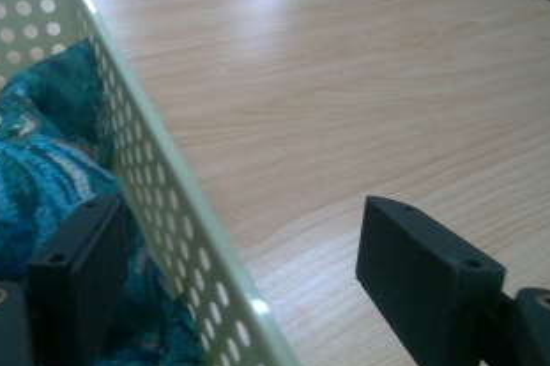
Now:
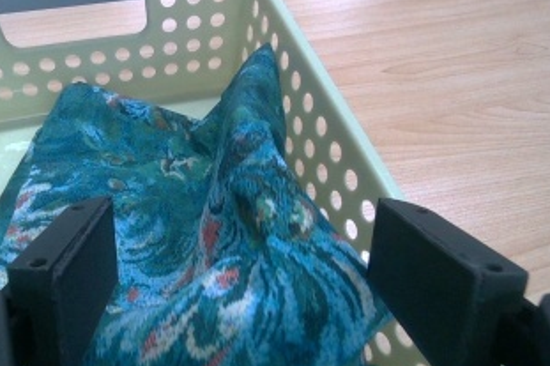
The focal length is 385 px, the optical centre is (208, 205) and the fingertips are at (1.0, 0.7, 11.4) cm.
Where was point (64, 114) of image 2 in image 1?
out of view
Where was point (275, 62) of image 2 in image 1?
[89, 51]
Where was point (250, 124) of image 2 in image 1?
[14, 76]
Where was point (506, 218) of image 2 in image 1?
[329, 174]
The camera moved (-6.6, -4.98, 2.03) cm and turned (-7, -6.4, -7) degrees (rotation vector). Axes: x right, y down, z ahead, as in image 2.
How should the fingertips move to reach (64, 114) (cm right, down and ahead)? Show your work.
In image 1: out of view, so can't triangulate
Depth ≈ 22.8 cm
Right of the camera = (x - centre x) · depth / focal length = (64 - 208) · 22.8 / 385 = -8.5 cm
Down from the camera = (y - centre y) · depth / focal length = (114 - 205) · 22.8 / 385 = -5.4 cm
Offset = (right, down, depth) - fingertips = (-8.5, -5.4, 22.8) - (1.0, 0.7, 11.4) = (-9.5, -6.1, 11.4) cm
Would closing now pinch that exact spot? no
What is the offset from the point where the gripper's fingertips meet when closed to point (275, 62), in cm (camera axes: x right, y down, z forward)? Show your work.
In image 1: (89, 51)
Lens distortion: small
Corrected for the turn = (89, 51) rotated by (7, 6.4, 7) degrees = (152, -13)
Disparity in x = 152 - 275 = -123 px
Pixels from centre = 152 - 208 = -56 px
Depth = (focal length · move right - pixels from centre · move ahead) / disparity = (385 · (-6.6) - (-56) · 2.03) / (-123) = (-2541 - (-113.68)) / (-123) = -2427.32 / (-123) = 19.7 cm
Right of the camera = (x - centre x) · depth / focal length = (275 - 208) · 19.7 / 385 = 3.4 cm
Down from the camera = (y - centre y) · depth / focal length = (62 - 205) · 19.7 / 385 = -7.3 cm
Offset = (right, down, depth) - fingertips = (3.4, -7.3, 19.7) - (1.0, 0.7, 11.4) = (2.4, -8.0, 8.3) cm
Would closing now pinch that exact spot? no
